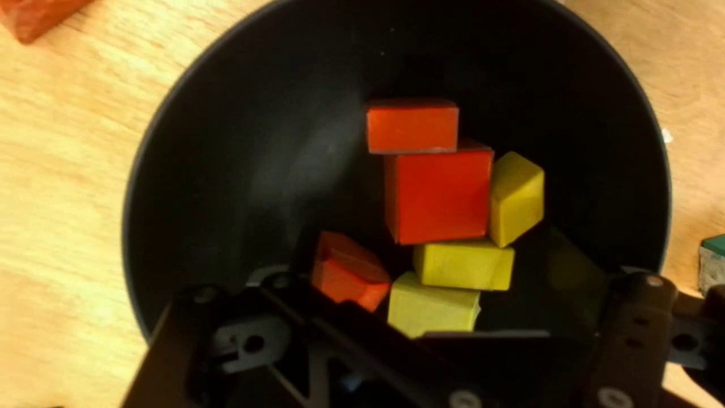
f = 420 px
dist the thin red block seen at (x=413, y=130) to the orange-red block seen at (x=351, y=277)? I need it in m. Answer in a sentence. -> The segment joining the thin red block seen at (x=413, y=130) and the orange-red block seen at (x=351, y=277) has a length of 0.060 m.
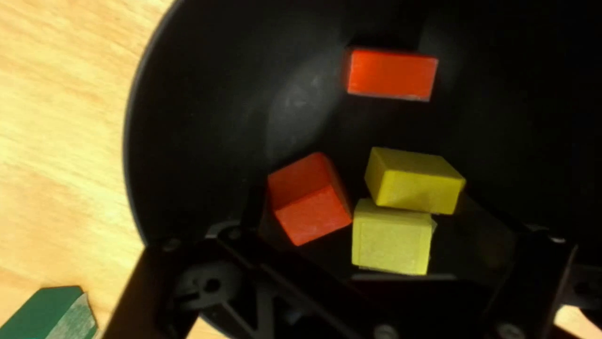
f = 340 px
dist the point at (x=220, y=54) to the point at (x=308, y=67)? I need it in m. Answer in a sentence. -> The segment joining the point at (x=220, y=54) and the point at (x=308, y=67) has a length of 0.046 m.
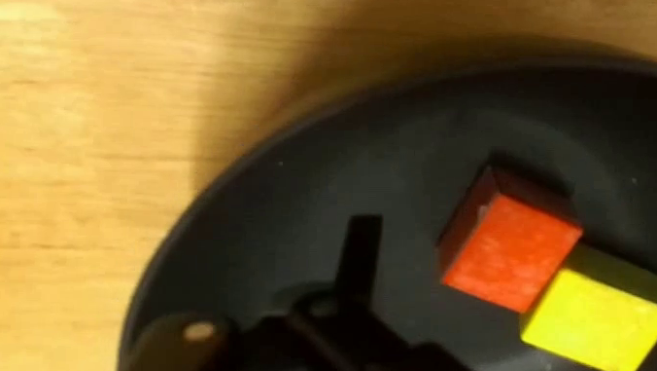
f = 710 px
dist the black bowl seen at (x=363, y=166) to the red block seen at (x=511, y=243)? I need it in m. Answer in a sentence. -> The segment joining the black bowl seen at (x=363, y=166) and the red block seen at (x=511, y=243) has a length of 0.045 m.
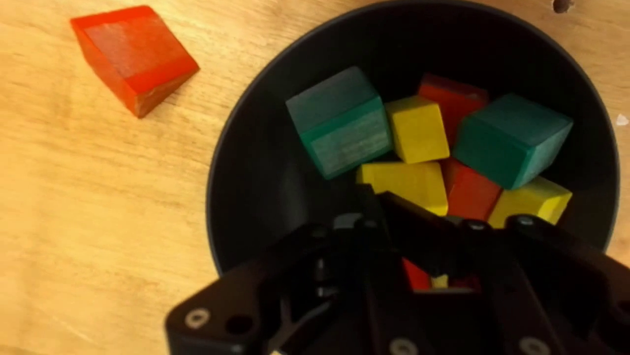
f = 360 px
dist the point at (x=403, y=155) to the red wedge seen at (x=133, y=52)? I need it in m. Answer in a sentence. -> The segment joining the point at (x=403, y=155) and the red wedge seen at (x=133, y=52) has a length of 0.133 m.
